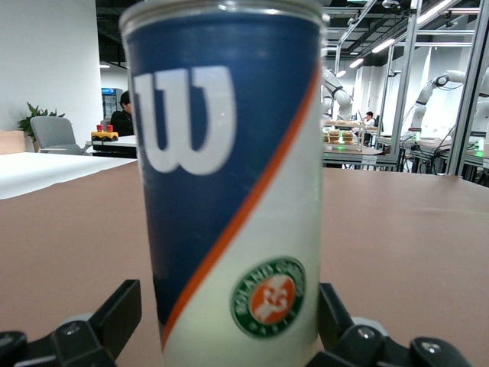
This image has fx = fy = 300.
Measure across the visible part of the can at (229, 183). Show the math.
Actual span: about 6.4 cm
Edge pixels: (143, 183), (321, 183)
Span in pixels = 321 - 143 = 178 px
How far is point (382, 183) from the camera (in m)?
0.890
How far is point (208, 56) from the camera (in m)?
0.083
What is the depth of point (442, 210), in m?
0.638
